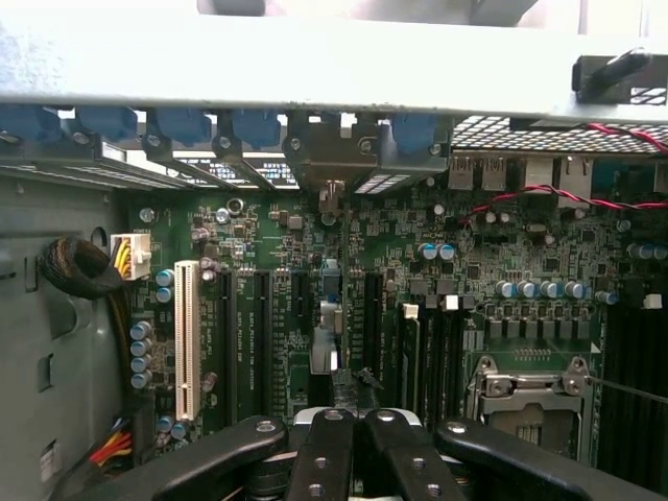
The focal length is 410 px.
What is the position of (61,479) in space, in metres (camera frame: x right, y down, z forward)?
(-0.119, 0.098, 0.178)

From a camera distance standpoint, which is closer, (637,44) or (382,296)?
(637,44)

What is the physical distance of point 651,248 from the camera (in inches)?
9.19

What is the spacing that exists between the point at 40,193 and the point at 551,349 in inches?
10.62

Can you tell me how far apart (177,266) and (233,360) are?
61 millimetres

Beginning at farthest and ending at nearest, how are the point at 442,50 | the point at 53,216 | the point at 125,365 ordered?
the point at 125,365 → the point at 53,216 → the point at 442,50

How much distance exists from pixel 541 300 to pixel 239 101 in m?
0.218

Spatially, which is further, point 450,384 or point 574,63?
point 450,384

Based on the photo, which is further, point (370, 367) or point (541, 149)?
point (370, 367)

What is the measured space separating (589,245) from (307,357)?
175 millimetres

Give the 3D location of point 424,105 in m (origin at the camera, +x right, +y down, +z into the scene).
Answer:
(0.018, -0.029, 0.079)

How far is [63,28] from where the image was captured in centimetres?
7.5

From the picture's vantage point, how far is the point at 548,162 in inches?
8.01

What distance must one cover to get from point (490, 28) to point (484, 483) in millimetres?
99

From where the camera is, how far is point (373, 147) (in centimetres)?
11.9

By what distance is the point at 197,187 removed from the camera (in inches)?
8.56

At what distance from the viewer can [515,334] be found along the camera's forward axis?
23.4 centimetres

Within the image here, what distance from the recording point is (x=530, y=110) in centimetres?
8.0

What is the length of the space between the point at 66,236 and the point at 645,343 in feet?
1.030

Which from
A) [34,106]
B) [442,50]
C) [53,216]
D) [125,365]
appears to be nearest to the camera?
[442,50]

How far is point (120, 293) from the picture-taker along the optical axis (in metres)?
0.220

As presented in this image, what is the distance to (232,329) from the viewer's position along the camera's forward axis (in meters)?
0.229

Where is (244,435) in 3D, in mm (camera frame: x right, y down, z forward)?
(-21, 43, 96)
